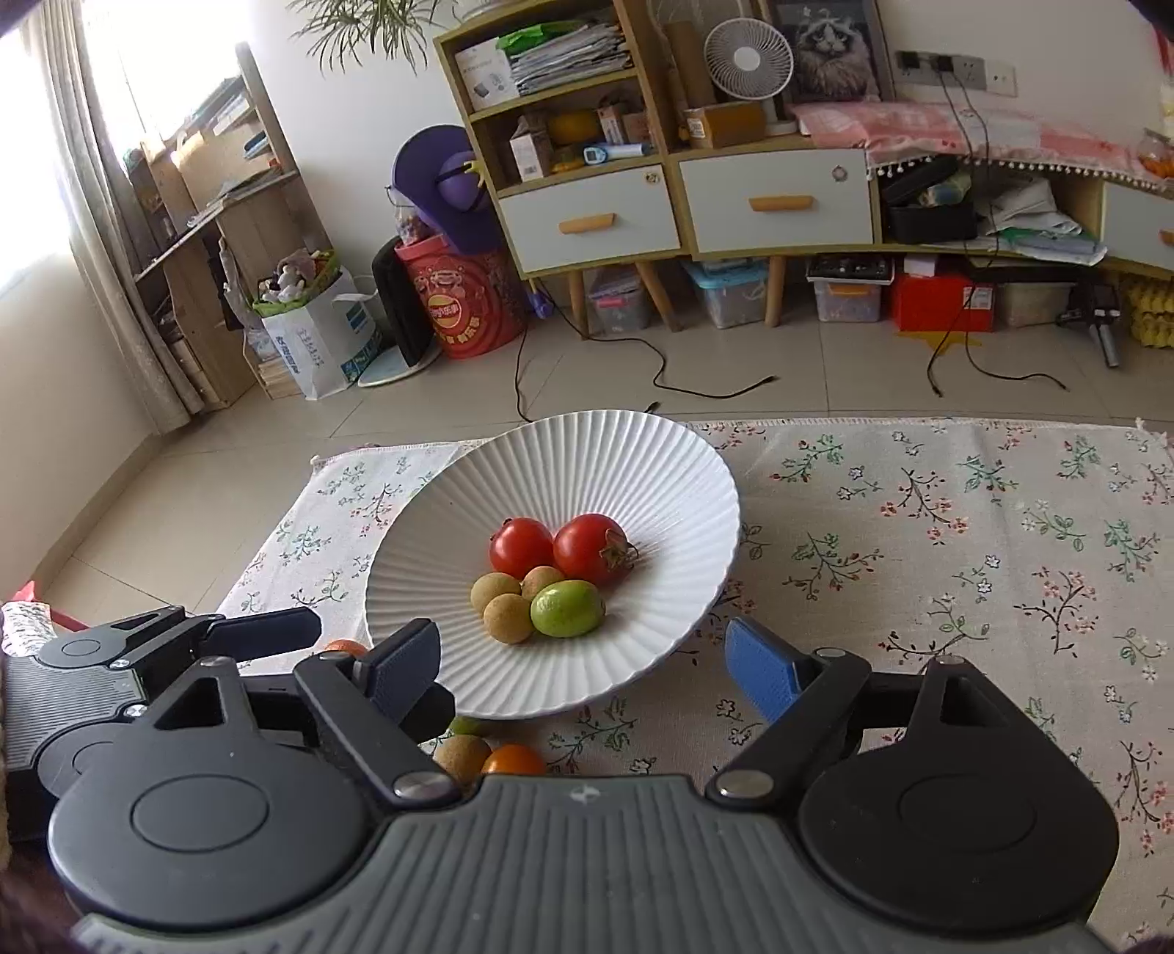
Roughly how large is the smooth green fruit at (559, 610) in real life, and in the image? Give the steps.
Real span ~ 3.5 cm
Endpoints: (530, 618), (602, 600)
Span in pixels = sqrt((602 - 530)**2 + (618 - 600)**2) = 74 px
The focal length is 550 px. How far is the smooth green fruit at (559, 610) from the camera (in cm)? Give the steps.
Distance from the camera = focal length * real span / span in pixels = 550 * 3.5 / 74 = 26.0 cm
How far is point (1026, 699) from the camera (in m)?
0.171
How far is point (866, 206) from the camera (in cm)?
80.0
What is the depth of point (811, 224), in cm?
86.5
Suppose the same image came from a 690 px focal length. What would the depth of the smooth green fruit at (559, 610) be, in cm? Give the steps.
Distance from the camera = focal length * real span / span in pixels = 690 * 3.5 / 74 = 32.6 cm
